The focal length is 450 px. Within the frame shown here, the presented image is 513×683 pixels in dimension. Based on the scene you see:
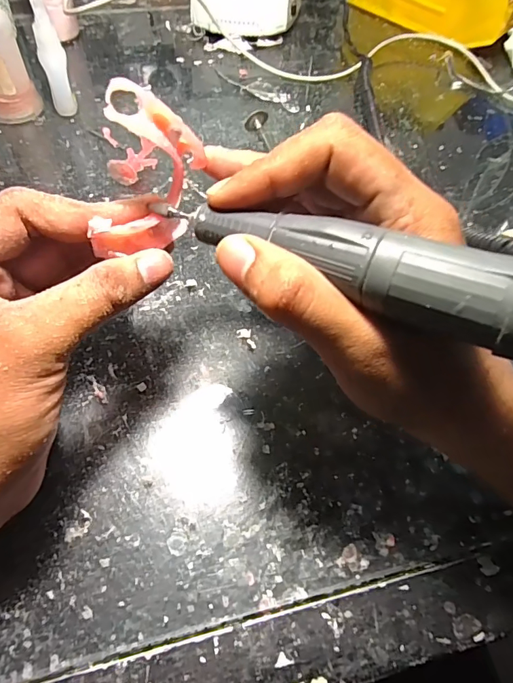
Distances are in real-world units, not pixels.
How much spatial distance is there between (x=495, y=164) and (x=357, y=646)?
0.364 meters

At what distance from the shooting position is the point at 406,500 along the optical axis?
0.228m

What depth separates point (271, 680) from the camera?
0.615 feet

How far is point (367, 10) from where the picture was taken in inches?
19.33

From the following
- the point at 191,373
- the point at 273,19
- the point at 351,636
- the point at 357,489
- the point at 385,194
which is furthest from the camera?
the point at 273,19

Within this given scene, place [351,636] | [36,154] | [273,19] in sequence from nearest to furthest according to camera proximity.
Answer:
[351,636], [36,154], [273,19]

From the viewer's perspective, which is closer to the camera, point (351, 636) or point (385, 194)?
point (385, 194)

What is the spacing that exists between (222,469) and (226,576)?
0.159 feet

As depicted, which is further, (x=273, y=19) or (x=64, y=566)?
(x=273, y=19)

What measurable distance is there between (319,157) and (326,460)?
151 mm

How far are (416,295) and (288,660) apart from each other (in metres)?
0.162

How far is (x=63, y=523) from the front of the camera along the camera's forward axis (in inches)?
8.18

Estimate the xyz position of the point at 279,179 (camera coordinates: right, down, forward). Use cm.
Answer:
(0.8, -5.6, 15.2)

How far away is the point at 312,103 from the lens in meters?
0.396

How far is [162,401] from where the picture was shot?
24.3 cm

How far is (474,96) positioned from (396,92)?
7.4 centimetres

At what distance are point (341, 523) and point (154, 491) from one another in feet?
0.302

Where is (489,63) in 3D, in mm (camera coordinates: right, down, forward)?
(230, -276, 443)

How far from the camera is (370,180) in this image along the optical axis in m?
0.146

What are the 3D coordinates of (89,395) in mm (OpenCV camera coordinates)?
(-90, 29, 239)

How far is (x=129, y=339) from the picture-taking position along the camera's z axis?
0.852 feet

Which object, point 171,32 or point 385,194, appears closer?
point 385,194

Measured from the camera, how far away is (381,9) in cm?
48.6
